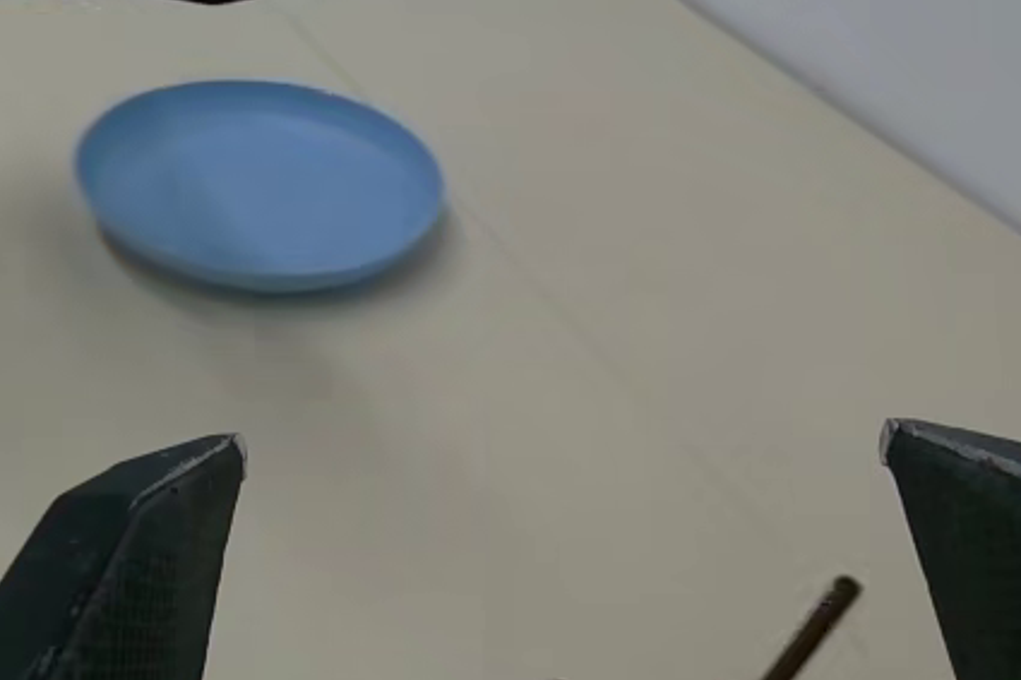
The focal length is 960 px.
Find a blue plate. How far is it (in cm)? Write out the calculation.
Pixel: (253, 186)
Endpoints: (82, 187), (443, 187)
Size in pixels = 443 - 82 = 361 px
Physical size ≈ 18.1 cm
Distance from the camera = focal length × physical size / size in pixels = 960 × 18.1 / 361 = 48.1 cm
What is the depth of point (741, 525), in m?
0.41
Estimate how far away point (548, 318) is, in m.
0.49
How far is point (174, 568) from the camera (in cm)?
8.3
